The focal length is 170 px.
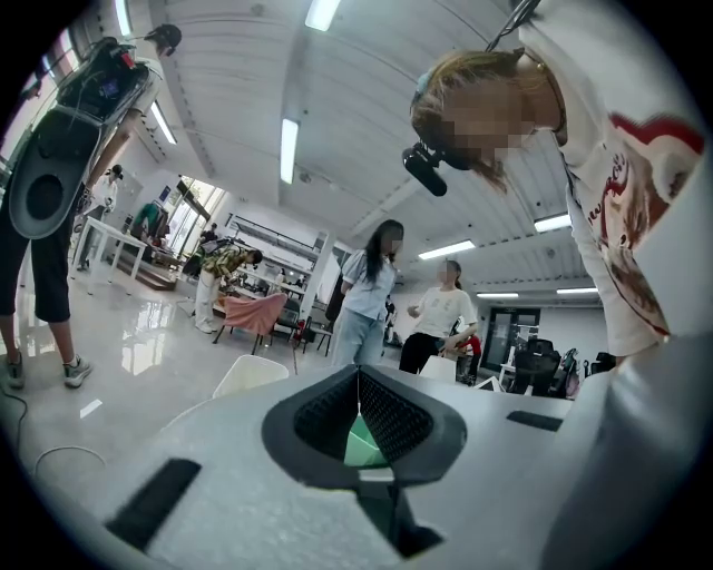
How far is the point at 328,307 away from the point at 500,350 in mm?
6196

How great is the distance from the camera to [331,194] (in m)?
3.00

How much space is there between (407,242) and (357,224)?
1257 millimetres

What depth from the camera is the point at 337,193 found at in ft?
9.62

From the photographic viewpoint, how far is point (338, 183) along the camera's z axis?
8.748 ft

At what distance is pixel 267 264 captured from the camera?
10.780 feet

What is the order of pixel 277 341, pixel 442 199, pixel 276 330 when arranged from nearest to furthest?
pixel 442 199, pixel 277 341, pixel 276 330

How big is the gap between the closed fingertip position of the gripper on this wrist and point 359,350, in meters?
1.13

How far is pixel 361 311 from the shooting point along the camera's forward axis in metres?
1.10

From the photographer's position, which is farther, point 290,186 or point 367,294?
point 290,186

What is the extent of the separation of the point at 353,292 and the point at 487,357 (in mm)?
6277

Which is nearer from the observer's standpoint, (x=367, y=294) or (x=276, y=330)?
(x=367, y=294)

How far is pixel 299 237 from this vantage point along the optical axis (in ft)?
25.14

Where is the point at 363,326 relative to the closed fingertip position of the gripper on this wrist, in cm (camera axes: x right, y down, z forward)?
(3.4, 23.5, 100.1)

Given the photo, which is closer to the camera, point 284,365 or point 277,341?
point 284,365

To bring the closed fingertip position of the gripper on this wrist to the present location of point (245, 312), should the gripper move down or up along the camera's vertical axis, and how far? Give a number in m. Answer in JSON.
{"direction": "down", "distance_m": 0.286}

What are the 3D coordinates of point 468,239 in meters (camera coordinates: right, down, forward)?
(1.784, -0.712, 2.376)

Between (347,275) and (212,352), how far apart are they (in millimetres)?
1773

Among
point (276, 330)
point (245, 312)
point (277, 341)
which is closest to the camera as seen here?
point (245, 312)

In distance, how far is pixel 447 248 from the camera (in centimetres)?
276.2

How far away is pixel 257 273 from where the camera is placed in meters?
3.17

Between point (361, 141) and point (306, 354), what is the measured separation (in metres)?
3.31

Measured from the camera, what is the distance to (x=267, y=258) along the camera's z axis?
3213 mm

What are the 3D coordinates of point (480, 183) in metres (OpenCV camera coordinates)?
(1.613, -1.327, 1.715)

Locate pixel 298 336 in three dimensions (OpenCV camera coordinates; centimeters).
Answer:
(-123.8, 110.1, 330.6)

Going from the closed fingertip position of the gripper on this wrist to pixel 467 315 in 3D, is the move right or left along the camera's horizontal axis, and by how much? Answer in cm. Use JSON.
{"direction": "right", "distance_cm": 85.2}

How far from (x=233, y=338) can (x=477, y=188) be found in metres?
4.05
